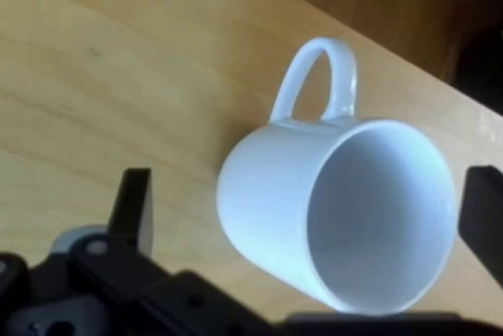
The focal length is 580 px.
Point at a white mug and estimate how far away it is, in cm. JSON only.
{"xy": [335, 192], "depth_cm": 31.3}
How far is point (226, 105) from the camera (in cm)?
32.1
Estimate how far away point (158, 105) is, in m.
0.31
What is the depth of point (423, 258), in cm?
26.6
